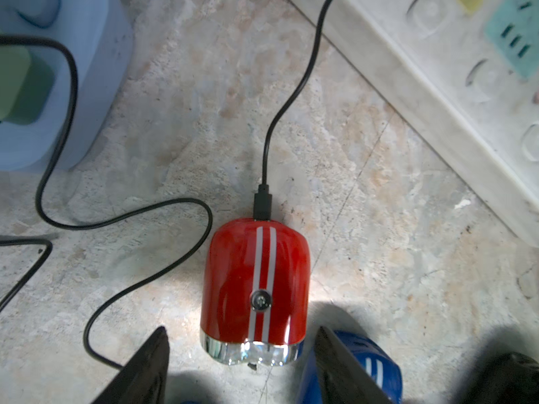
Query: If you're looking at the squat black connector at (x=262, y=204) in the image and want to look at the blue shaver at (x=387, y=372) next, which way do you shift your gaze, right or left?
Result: right
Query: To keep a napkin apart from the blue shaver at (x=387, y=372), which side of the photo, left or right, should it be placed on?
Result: left
